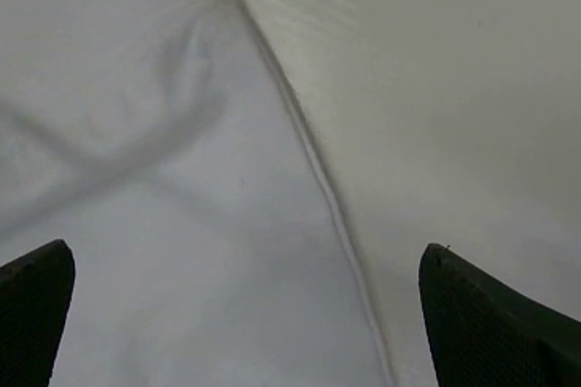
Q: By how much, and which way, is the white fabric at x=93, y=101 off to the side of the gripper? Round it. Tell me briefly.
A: Best guess: 7 centimeters to the left.
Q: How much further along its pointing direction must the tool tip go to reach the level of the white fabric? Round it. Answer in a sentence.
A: It's 12 centimeters.
